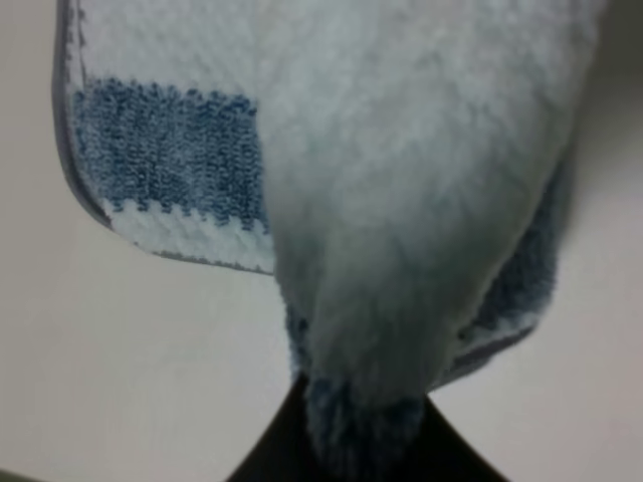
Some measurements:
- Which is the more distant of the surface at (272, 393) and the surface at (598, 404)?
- The surface at (272, 393) is the more distant one.
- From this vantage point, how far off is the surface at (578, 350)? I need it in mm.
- I'd say 218 mm.
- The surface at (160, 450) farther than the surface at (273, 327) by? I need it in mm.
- 43 mm farther.
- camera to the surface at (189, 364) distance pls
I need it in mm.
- Depth: 278 mm.
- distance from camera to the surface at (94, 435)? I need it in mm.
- It's roughly 313 mm from the lens.
